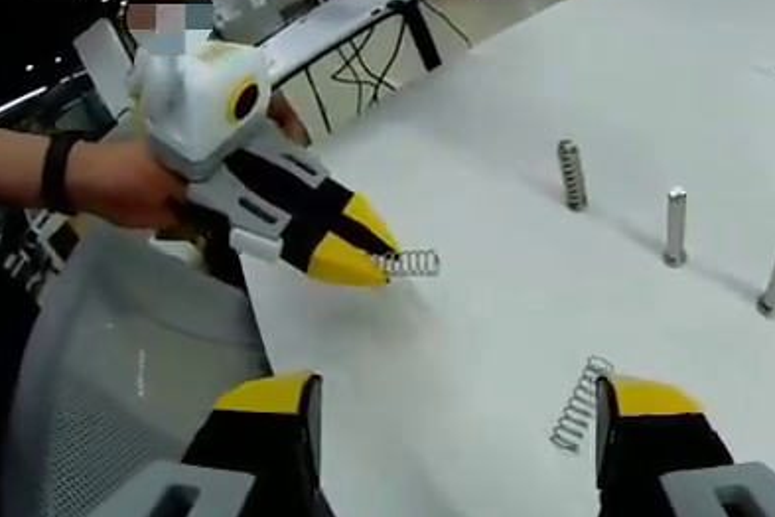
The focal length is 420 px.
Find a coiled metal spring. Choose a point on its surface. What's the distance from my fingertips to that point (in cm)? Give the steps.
Where the fingertips would meet: pixel (464, 391), depth ≈ 12.5 cm
Coiled metal spring: pixel (405, 261), depth ≈ 24.6 cm
Forward = object depth − fingertip depth = 24.6 − 12.5 = 12.1 cm
Right of the fingertips ≈ -3.2 cm
Down from the fingertips ≈ -2.5 cm
Total distance = √(forward² + right² + down²) = √(12.1² + (-3.2)² + (-2.5)²) = 12.8 cm
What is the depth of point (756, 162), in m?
0.28
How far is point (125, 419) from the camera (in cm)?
18.4
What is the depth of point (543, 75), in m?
0.52
